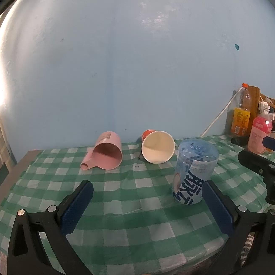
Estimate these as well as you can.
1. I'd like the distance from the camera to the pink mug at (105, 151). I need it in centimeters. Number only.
38.4
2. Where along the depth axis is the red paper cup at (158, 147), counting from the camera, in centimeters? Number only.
38.8
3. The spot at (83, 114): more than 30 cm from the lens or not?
Yes.
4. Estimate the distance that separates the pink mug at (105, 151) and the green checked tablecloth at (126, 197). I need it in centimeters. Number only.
18.5
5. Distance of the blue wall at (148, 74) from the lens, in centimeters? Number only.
39.5
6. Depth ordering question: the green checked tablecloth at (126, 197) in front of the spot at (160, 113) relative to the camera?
Yes.
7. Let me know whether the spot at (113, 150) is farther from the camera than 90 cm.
No.
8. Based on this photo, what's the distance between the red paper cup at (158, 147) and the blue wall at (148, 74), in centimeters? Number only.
24.2
